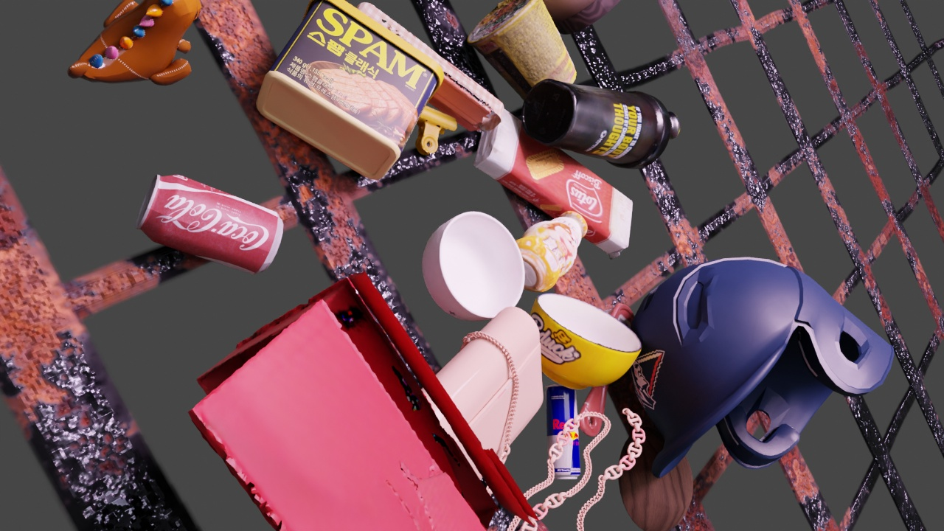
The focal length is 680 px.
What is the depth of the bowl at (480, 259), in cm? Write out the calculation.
Opposite edges: (473, 211), (473, 320)
Physical size: about 10.7 cm
Apparent size = 320 - 211 = 109 px
Depth = focal length * physical size / apparent size = 680 * 10.7 / 109 = 66.8 cm
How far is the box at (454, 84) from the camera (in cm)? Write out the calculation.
Opposite edges: (358, 5), (503, 115)
Physical size: about 18.5 cm
Apparent size = sqrt((503 - 358)^2 + (115 - 5)^2) = 182 px
Depth = focal length * physical size / apparent size = 680 * 18.5 / 182 = 69.1 cm
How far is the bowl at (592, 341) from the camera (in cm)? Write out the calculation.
Opposite edges: (539, 341), (640, 341)
Physical size: about 10.4 cm
Apparent size = 640 - 539 = 101 px
Depth = focal length * physical size / apparent size = 680 * 10.4 / 101 = 70.0 cm
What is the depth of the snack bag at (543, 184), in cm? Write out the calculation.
Opposite edges: (481, 133), (629, 239)
Physical size: about 21.2 cm
Apparent size = sqrt((629 - 481)^2 + (239 - 133)^2) = 182 px
Depth = focal length * physical size / apparent size = 680 * 21.2 / 182 = 79.2 cm
